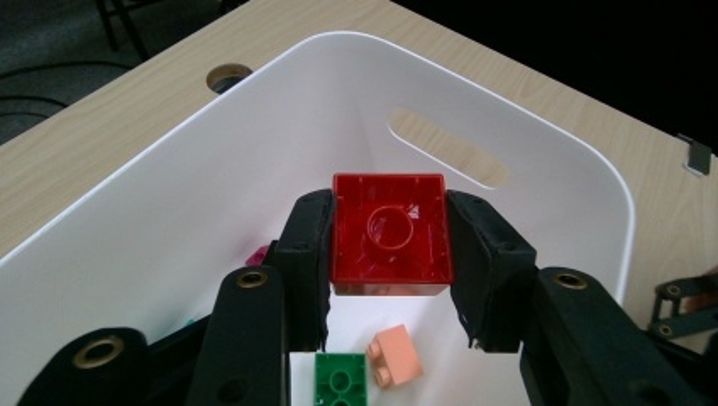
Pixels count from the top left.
### What's the depth to the white bin at 542,134 in centimeters?
18.5 cm

### How much distance separates the camera from the surface at 615,278 in centimeters?
14.3 cm

### What's farther from the viewpoint: the surface at 146,102 or the surface at 449,388?
the surface at 146,102

### Which is closer: the surface at 78,34, the surface at 613,261?
the surface at 613,261

### Does the camera see the surface at 109,93 at a greater distance than the surface at 31,327?
yes

### How much distance lies between the surface at 146,102 and the white bin at 542,134, point to point in centimeters?
35.1 cm

